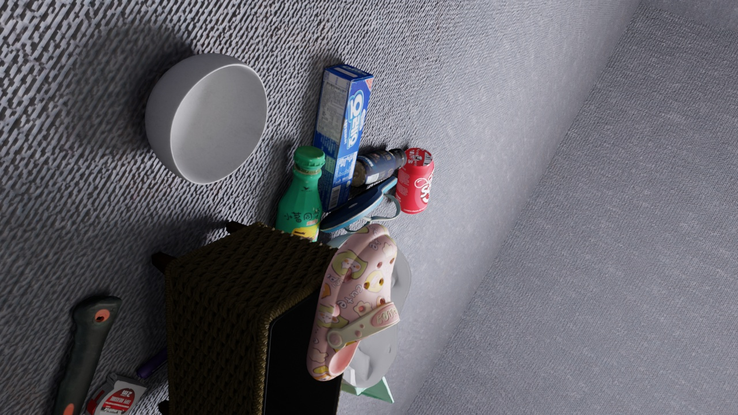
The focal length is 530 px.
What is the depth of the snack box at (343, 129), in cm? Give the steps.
Opposite edges: (350, 66), (324, 211)
True size ≈ 22.6 cm
Apparent size = √((350 − 324)² + (211 − 66)²) = 147 px
Depth = focal length × true size ÷ apparent size = 530 × 22.6 ÷ 147 = 81.5 cm
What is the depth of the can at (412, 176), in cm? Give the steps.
Opposite edges: (418, 147), (408, 214)
True size ≈ 14.6 cm
Apparent size = √((418 − 408)² + (214 − 147)²) = 68 px
Depth = focal length × true size ÷ apparent size = 530 × 14.6 ÷ 68 = 113.8 cm
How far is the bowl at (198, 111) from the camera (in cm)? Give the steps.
Opposite edges: (205, 53), (205, 185)
True size ≈ 13.6 cm
Apparent size = 185 − 53 = 132 px
Depth = focal length × true size ÷ apparent size = 530 × 13.6 ÷ 132 = 54.6 cm
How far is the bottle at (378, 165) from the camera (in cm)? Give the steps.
Opposite edges: (353, 174), (406, 158)
True size ≈ 10.3 cm
Apparent size = √((406 − 353)² + (174 − 158)²) = 55 px
Depth = focal length × true size ÷ apparent size = 530 × 10.3 ÷ 55 = 99.3 cm
